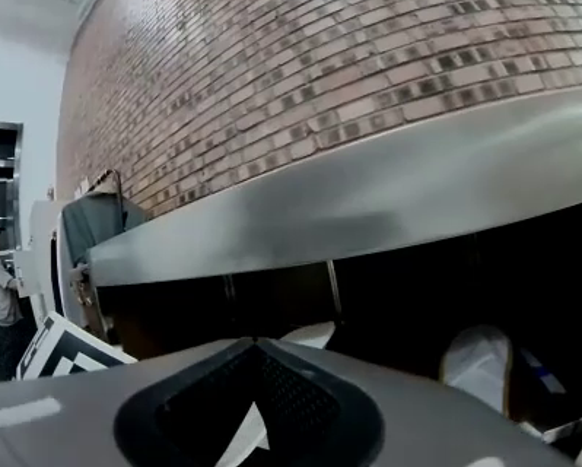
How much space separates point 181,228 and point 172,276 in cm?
6.1

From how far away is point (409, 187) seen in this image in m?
0.141

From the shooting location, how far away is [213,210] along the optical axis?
203mm

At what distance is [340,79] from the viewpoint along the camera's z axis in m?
0.619

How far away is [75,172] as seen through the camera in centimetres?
156.9

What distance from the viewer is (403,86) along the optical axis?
554 millimetres

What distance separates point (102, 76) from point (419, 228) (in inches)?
98.25

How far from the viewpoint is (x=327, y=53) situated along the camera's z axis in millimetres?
621

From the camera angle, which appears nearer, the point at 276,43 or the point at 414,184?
the point at 414,184

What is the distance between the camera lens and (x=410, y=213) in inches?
5.58

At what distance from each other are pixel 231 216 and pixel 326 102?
0.628 meters

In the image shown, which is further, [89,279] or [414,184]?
[89,279]

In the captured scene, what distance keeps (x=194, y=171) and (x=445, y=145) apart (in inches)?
37.01

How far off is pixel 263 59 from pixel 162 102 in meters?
0.624

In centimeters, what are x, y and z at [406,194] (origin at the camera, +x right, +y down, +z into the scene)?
(7.8, -2.6, 14.2)

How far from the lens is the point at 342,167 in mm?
156

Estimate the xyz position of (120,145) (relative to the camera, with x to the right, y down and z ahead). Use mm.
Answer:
(-1114, -592, 1136)

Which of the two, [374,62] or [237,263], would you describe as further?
[374,62]

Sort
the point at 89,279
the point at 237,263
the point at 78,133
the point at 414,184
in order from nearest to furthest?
the point at 414,184 < the point at 237,263 < the point at 89,279 < the point at 78,133

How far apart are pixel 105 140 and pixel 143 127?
58.3 centimetres

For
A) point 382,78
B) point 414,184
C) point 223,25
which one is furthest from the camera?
point 223,25

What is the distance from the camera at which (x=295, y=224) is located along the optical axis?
0.173 meters

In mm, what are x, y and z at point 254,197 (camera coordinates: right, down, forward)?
(-31, -31, 186)
